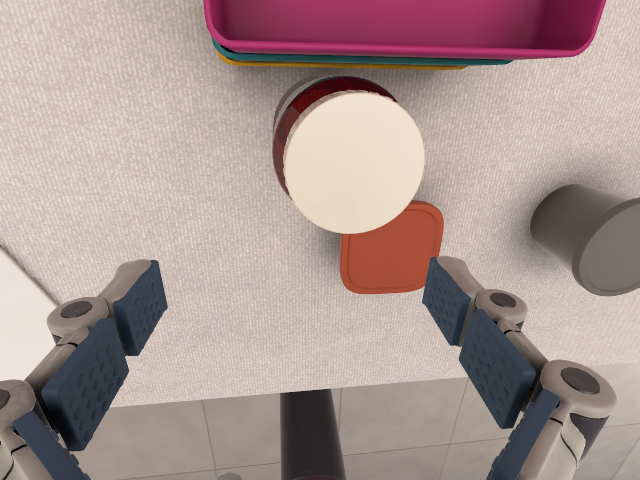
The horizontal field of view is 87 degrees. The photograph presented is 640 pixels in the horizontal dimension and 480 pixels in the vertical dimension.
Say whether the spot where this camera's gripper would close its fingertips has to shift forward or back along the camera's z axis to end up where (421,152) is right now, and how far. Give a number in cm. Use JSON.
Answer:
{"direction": "forward", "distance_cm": 3.1}

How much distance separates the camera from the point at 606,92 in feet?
1.021

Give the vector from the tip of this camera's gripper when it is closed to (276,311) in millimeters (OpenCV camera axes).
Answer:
(-39, 62, 237)

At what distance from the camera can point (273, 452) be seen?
1654 mm

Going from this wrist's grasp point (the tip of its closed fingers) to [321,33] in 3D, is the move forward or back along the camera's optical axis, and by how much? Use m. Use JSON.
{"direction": "forward", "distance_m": 0.045}

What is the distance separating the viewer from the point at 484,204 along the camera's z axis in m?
0.347

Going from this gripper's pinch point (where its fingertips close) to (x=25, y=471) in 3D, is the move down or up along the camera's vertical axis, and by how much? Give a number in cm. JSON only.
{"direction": "down", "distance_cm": 2.5}

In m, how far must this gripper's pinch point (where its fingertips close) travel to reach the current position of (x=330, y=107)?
0.080

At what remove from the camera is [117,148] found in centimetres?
28.4

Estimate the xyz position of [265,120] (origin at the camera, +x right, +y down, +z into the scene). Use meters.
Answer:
(-0.046, -0.101, 0.287)

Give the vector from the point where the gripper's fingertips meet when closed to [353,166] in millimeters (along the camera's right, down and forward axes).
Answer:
(25, -53, 30)

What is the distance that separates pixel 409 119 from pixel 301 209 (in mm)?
68

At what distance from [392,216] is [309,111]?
0.069m

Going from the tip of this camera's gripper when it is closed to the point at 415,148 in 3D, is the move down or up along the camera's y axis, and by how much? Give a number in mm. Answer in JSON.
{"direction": "up", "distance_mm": 62}

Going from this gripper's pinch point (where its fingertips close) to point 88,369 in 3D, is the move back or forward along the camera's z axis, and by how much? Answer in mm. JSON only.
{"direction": "back", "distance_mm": 51}

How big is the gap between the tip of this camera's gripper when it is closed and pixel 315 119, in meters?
0.075

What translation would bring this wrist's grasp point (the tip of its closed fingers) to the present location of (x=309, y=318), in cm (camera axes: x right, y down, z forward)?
(-0.3, 7.2, 24.7)

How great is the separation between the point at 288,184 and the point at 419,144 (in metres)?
0.068

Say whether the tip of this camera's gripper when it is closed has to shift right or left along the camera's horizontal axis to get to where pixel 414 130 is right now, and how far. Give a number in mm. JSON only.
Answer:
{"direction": "right", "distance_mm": 54}

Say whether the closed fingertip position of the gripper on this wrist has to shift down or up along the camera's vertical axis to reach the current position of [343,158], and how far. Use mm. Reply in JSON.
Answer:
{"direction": "up", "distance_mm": 56}
